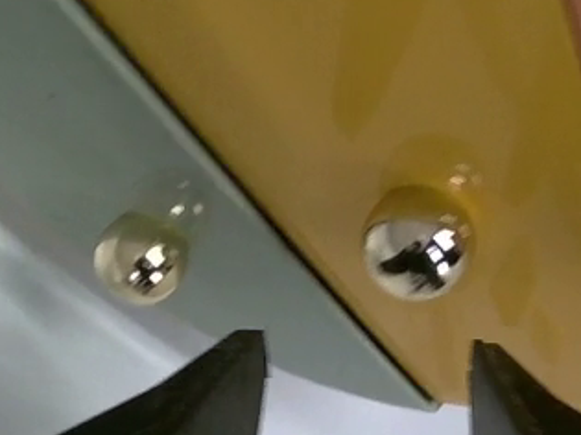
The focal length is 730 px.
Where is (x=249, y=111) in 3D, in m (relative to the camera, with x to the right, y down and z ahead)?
(-0.007, -0.020, 0.141)

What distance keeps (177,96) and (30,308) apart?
4.54 inches

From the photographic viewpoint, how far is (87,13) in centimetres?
13.4

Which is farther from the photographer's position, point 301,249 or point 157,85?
point 301,249

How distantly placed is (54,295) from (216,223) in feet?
0.289

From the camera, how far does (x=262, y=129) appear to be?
144 millimetres

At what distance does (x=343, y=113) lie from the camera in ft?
0.437

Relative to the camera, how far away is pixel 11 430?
0.223m

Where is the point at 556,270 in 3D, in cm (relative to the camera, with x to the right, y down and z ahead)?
(5.7, 1.1, 14.9)

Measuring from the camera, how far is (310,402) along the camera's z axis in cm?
34.0

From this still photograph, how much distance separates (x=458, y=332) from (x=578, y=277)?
42 mm

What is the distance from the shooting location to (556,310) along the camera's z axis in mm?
161

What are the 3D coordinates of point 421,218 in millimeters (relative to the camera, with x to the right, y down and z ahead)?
(25, 0, 138)

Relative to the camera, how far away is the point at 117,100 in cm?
15.0

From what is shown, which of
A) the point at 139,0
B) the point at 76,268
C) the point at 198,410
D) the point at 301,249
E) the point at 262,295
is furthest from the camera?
the point at 76,268

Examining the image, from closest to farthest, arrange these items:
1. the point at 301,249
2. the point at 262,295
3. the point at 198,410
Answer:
1. the point at 198,410
2. the point at 301,249
3. the point at 262,295

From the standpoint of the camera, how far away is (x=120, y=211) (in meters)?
0.184

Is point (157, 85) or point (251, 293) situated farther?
point (251, 293)

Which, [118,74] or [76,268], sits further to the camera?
[76,268]

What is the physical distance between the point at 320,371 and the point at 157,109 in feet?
0.360

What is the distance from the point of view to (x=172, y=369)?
0.899 ft

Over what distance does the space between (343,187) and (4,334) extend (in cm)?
12.7

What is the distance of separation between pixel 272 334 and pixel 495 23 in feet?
0.425
